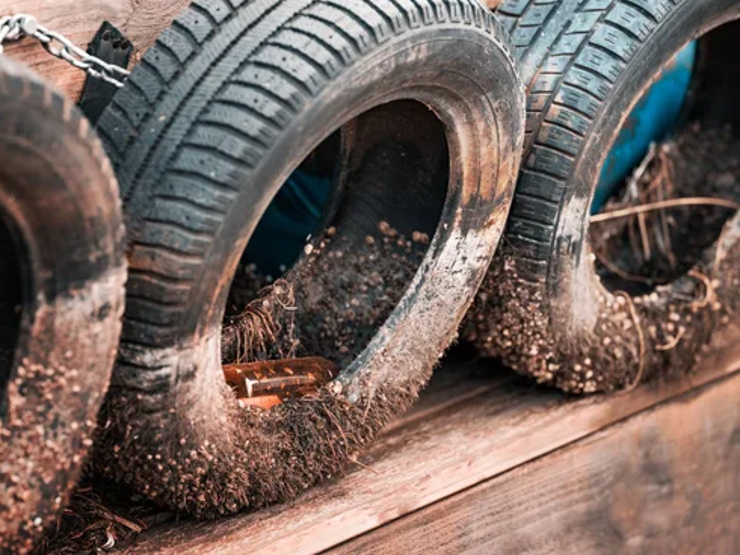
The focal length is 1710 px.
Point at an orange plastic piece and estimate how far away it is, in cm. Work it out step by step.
Position in the image: (278, 378)
Edge pixels: (228, 384), (339, 371)
Span in the image = √((339 − 228)² + (384 − 371)²) = 112 px
Actual span ≈ 14.2 cm
Distance from the camera = focal length × actual span ÷ span in the image = 1710 × 14.2 ÷ 112 = 216.8 cm
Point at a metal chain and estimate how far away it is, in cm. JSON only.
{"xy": [53, 47], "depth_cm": 199.5}
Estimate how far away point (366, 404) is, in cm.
219.9
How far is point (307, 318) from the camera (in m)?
2.307
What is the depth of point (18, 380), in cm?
183.4
